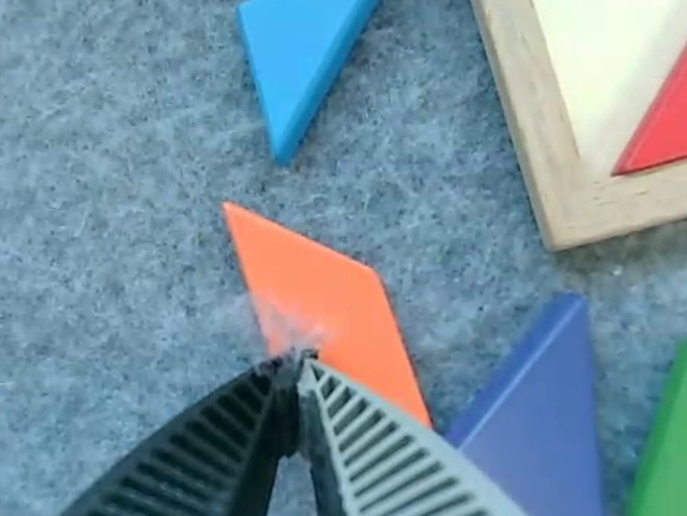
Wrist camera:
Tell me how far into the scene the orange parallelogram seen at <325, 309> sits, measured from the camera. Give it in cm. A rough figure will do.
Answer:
roughly 13 centimeters
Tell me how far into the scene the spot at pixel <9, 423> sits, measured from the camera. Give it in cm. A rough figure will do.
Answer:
roughly 14 centimeters
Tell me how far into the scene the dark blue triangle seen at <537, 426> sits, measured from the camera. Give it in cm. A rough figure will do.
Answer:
roughly 12 centimeters
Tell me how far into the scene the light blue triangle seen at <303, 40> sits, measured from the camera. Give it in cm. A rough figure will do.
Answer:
roughly 13 centimeters
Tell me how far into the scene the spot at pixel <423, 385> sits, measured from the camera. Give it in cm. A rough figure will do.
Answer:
roughly 13 centimeters
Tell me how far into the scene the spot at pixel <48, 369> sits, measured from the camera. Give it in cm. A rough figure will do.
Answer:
roughly 14 centimeters
